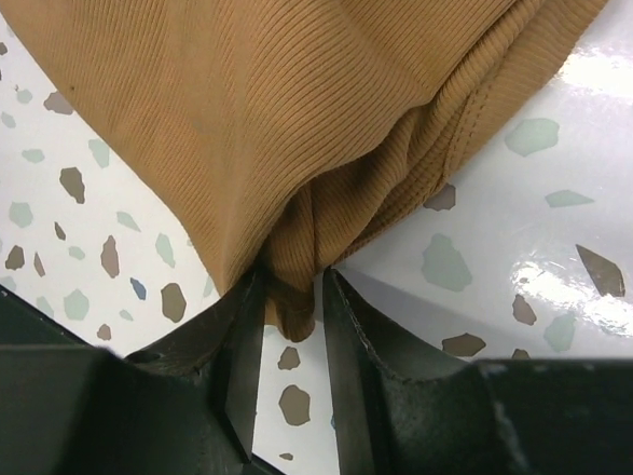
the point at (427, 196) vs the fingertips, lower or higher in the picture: higher
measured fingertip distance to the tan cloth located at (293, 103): 3 in
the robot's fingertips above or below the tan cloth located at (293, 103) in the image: below
